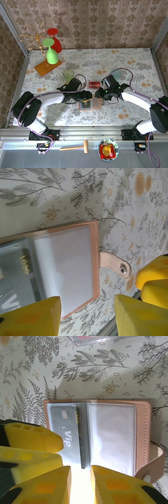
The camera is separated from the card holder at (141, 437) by 12.8 cm.
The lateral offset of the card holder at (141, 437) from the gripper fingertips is 5.8 cm to the right.
